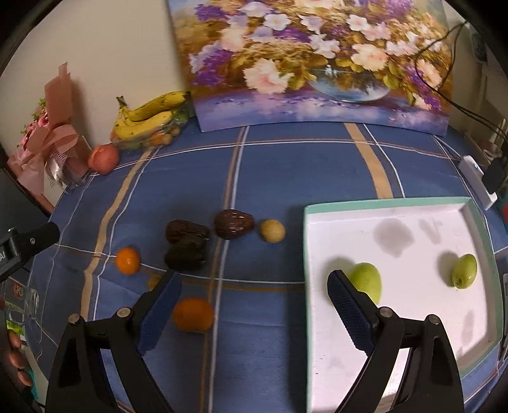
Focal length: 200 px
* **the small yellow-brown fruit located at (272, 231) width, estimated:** 26 millimeters
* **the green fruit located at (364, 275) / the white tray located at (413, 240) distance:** 108 millimeters
